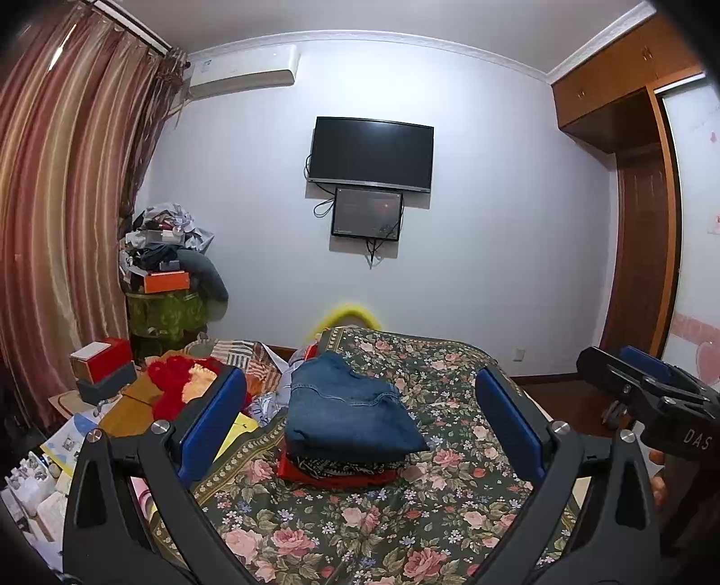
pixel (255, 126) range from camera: 152.2 centimetres
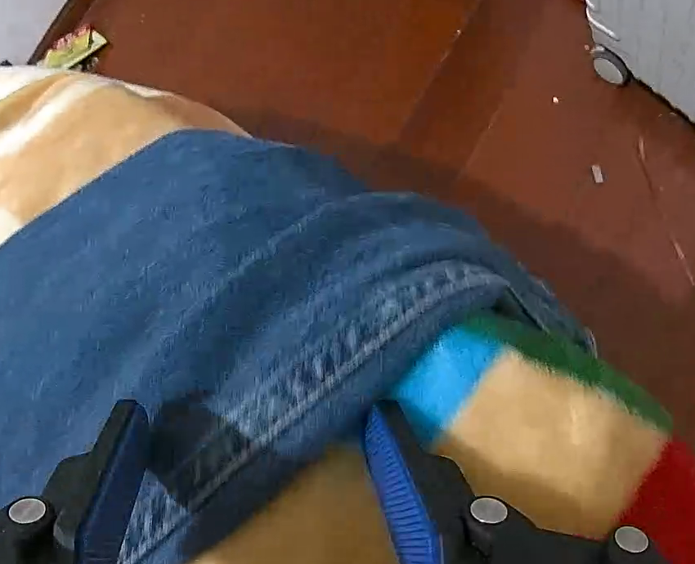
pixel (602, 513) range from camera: 8.3 centimetres
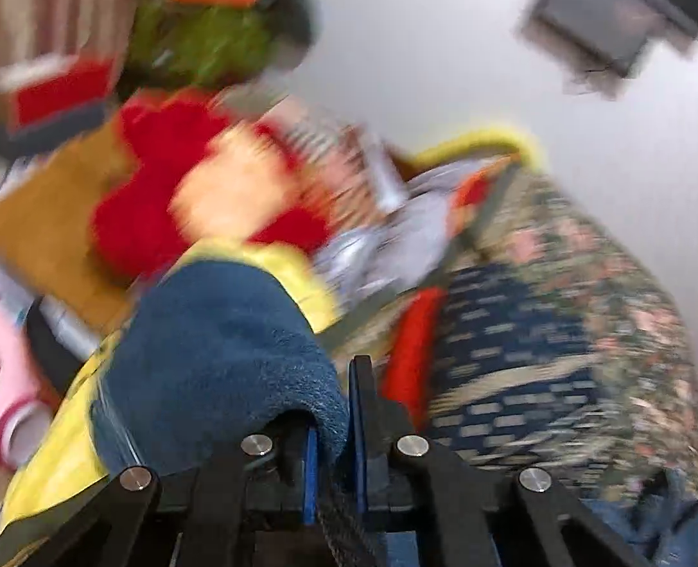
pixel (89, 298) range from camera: 34.3 centimetres
